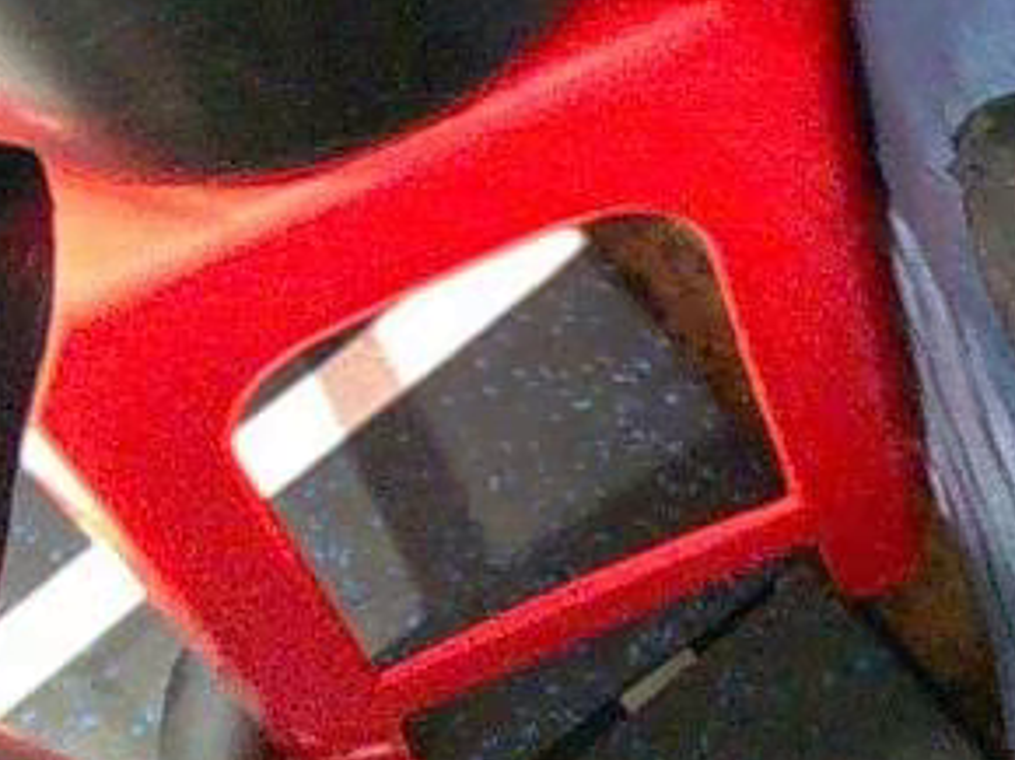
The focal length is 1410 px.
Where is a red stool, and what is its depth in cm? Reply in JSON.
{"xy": [680, 96], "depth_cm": 38.8}
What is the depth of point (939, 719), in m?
0.622
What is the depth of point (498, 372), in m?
0.765
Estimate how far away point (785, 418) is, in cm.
52.3
